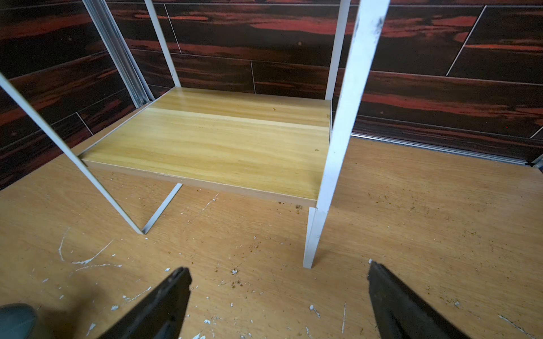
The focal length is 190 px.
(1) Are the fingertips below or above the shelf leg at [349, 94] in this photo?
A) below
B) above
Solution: A)
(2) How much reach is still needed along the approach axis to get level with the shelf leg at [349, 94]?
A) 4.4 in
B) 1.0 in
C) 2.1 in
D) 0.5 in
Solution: C)
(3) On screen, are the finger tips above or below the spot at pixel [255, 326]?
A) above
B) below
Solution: A)
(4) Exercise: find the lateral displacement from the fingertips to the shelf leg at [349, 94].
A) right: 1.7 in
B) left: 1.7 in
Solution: A)
